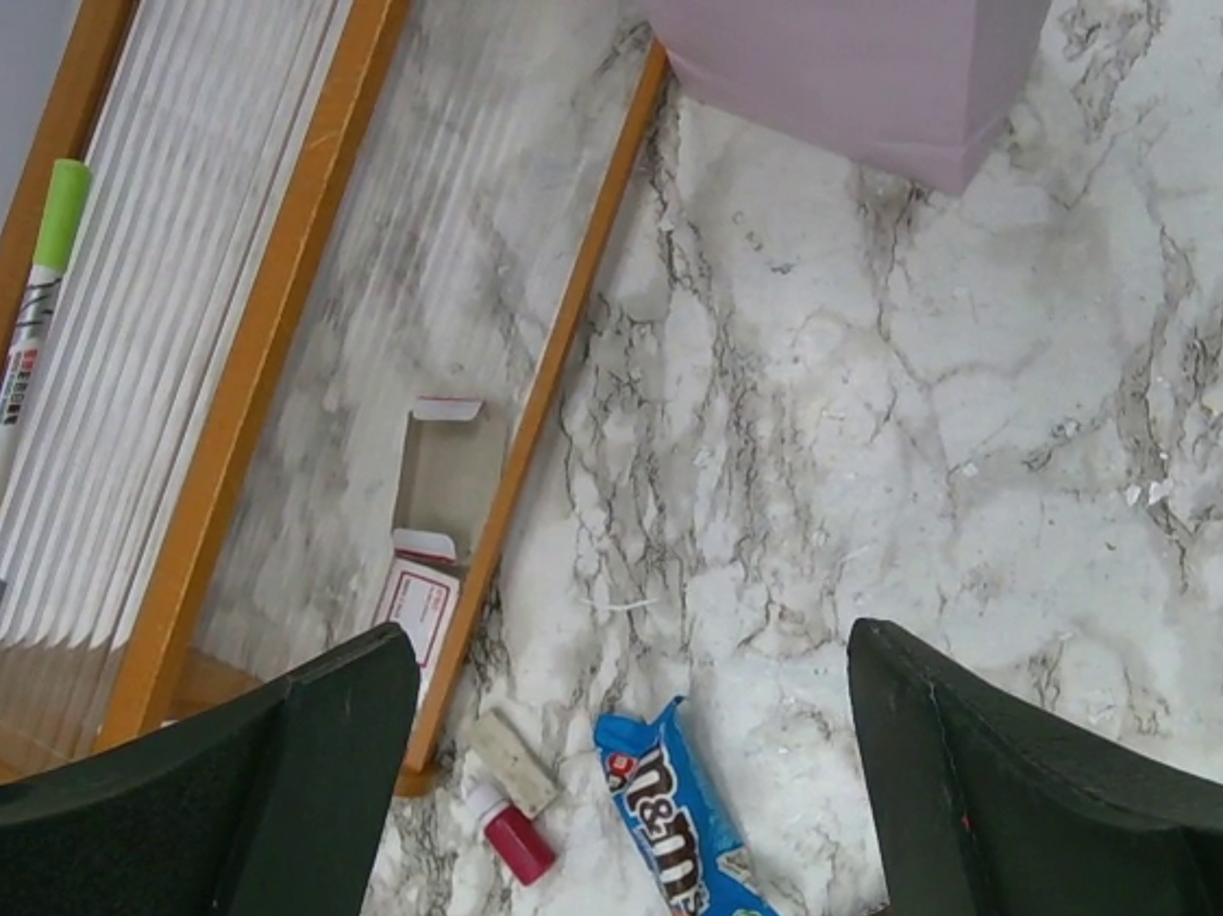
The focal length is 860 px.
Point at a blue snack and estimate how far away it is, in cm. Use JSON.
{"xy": [686, 836], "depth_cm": 36.0}
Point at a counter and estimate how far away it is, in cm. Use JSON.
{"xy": [1100, 481], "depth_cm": 36.6}
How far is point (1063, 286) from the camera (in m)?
0.378
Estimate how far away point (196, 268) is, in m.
0.319
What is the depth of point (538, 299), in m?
0.444
